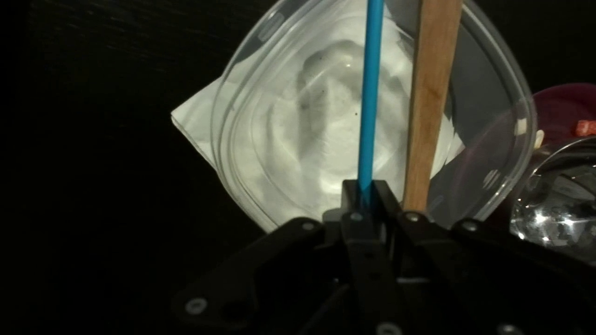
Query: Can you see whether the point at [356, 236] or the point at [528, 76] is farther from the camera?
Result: That's the point at [528, 76].
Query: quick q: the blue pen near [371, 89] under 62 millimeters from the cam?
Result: no
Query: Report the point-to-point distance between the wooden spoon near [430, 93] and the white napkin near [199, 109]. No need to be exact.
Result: approx 156 millimeters
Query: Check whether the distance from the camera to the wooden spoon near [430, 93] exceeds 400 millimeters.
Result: no
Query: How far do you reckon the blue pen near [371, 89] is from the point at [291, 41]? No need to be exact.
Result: Somewhere around 112 millimeters.
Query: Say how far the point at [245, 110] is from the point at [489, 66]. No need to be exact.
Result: Approximately 156 millimeters.
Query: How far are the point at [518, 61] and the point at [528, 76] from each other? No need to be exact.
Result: approx 16 millimeters
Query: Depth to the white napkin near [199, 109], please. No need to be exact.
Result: 244 millimeters.
